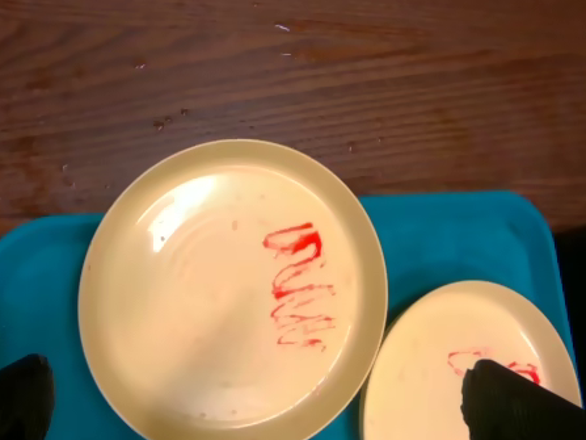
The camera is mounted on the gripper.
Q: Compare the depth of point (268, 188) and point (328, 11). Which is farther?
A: Point (328, 11)
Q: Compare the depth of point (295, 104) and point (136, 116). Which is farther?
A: Point (295, 104)
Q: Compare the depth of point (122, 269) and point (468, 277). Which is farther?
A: Point (468, 277)
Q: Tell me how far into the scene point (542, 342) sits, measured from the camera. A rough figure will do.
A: Roughly 34 cm
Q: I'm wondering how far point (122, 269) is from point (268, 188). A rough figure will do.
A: Roughly 10 cm
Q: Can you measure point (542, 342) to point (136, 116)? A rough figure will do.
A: Roughly 34 cm
